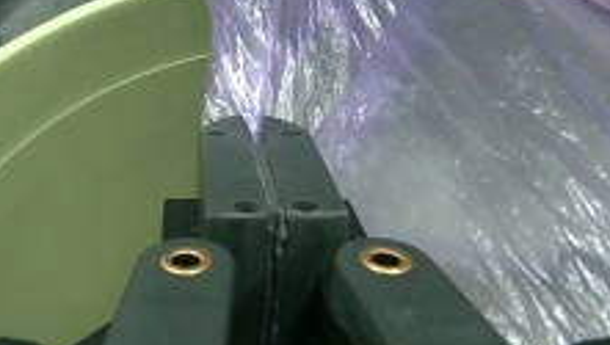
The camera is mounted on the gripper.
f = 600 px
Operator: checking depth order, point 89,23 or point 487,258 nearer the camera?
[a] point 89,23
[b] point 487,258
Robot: b
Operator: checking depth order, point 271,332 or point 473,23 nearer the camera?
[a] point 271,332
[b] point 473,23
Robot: a
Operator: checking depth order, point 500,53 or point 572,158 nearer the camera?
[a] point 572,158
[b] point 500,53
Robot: a
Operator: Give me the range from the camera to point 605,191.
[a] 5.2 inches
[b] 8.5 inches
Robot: a
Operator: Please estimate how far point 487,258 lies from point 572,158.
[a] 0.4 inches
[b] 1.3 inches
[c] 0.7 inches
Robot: b
